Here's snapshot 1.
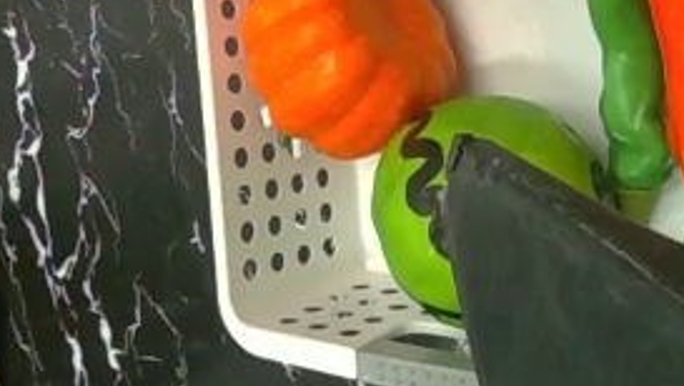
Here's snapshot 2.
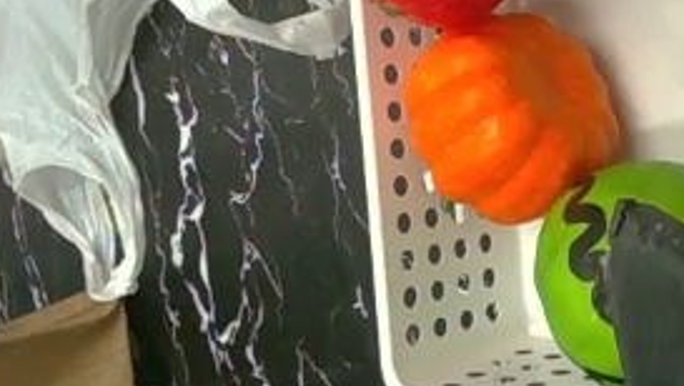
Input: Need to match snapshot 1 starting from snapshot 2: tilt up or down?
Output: down
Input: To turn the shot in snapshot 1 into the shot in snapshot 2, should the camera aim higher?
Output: yes
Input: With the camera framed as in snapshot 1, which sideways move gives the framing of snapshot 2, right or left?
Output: left
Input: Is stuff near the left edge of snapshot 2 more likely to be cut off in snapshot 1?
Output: yes
